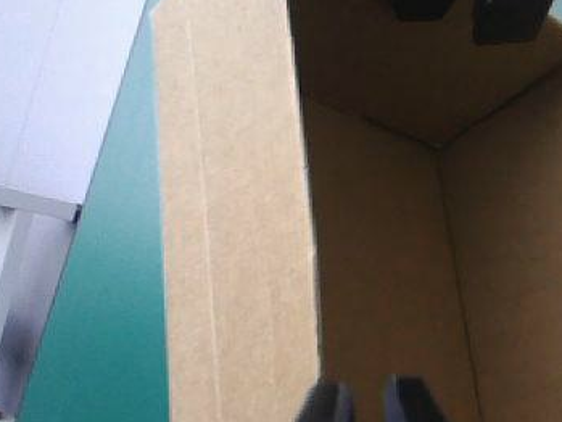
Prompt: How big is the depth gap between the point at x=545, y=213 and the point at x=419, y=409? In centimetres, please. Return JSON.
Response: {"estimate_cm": 19.3}

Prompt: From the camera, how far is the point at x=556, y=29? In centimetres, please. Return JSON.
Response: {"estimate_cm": 27.8}

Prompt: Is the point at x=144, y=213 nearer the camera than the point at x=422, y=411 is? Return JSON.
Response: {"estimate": false}

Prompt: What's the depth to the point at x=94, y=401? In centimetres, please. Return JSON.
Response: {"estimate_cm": 55.1}

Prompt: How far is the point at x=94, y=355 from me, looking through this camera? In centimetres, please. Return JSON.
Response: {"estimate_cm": 56.4}

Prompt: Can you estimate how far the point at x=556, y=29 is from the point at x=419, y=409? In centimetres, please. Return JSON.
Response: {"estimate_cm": 21.3}

